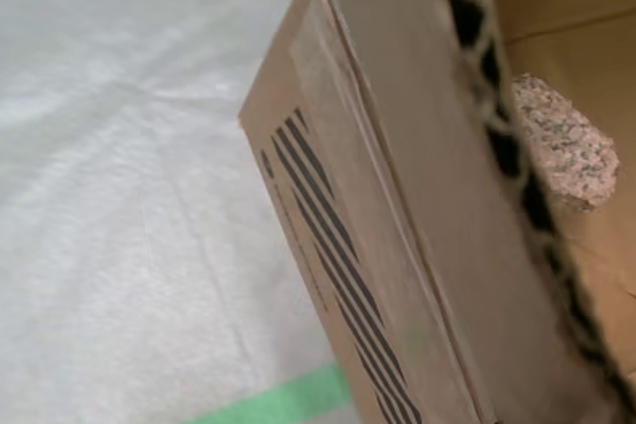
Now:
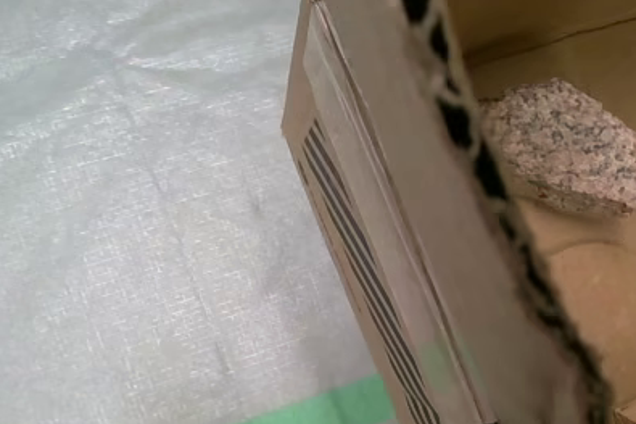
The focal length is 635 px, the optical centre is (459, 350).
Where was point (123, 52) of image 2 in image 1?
[147, 85]
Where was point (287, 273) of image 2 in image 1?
[292, 266]
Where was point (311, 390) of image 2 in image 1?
[316, 364]
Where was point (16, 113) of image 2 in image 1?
[61, 139]
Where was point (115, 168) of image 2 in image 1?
[144, 183]
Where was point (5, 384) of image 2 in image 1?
[60, 367]
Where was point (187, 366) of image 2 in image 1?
[212, 347]
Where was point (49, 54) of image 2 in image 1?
[86, 89]
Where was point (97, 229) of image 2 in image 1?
[131, 234]
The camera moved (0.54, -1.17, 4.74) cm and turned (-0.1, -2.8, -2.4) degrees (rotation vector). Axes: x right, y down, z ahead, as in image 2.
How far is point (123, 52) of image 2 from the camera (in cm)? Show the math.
Match in image 1: (147, 85)
Lens distortion: small
Without the rotation = (147, 85) rotated by (0.1, 2.8, 2.4) degrees = (195, 78)
Parallax in x = 195 − 123 = 72 px
Pixels from centre = 195 − 459 = -264 px
Depth = (focal length × move right − pixels from centre × move ahead) ÷ parallax = (635 × 0.54 − (-264) × 4.74) ÷ 72 = (342.9 − (-1251.36)) ÷ 72 = 1594.26 ÷ 72 = 22.1 cm
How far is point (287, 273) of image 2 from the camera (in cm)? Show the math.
Match in image 1: (292, 266)
Lens distortion: small
Without the rotation = (292, 266) rotated by (0.1, 2.8, 2.4) degrees = (328, 260)
Parallax in x = 328 − 287 = 41 px
Pixels from centre = 328 − 459 = -131 px
Depth = (focal length × move right − pixels from centre × move ahead) ÷ parallax = (635 × 0.54 − (-131) × 4.74) ÷ 41 = (342.9 − (-620.94)) ÷ 41 = 963.84 ÷ 41 = 23.5 cm
